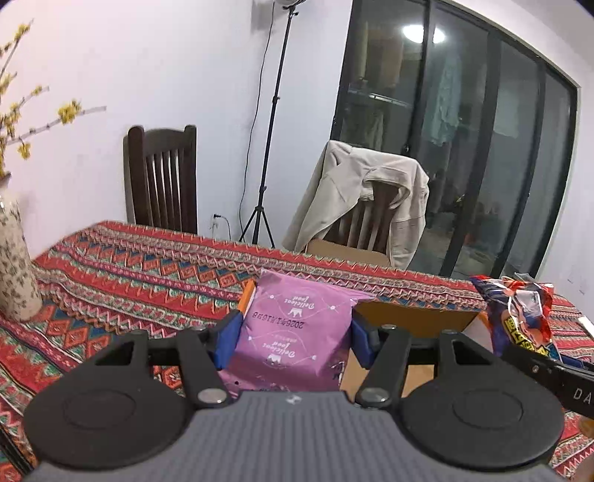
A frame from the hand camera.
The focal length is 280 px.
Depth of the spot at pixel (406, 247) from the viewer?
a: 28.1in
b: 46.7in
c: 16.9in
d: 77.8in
b
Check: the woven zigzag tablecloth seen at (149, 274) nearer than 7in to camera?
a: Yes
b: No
b
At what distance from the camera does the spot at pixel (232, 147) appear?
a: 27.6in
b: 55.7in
b
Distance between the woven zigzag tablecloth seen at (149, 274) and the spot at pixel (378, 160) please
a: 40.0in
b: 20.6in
a
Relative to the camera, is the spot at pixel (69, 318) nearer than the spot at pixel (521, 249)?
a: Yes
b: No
a
